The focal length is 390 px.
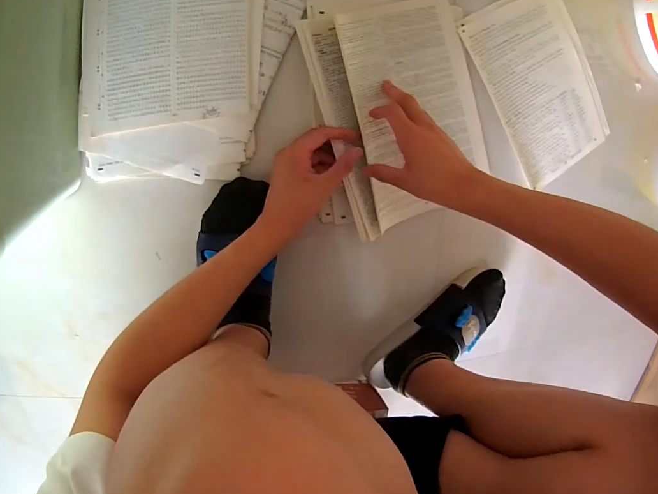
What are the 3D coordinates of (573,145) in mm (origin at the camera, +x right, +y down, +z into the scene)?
(418, -184, 566)

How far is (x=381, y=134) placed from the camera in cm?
50.4

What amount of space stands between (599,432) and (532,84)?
50.9 centimetres

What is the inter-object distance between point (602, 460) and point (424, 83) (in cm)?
47.7

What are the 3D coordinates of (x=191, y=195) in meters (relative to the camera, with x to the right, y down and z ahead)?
(-0.176, -0.067, 0.478)

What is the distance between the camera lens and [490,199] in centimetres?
34.5

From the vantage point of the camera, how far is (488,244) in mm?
593

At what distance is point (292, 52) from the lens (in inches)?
17.37

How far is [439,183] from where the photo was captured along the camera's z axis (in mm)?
386

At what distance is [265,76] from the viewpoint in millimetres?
441

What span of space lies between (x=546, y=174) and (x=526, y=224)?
333 mm

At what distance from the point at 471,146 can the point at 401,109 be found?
0.154m

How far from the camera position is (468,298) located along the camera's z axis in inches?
22.64

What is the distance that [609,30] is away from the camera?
0.578 meters

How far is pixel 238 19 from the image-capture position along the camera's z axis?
40.4 cm

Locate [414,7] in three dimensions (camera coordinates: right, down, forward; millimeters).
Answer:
(109, -322, 444)
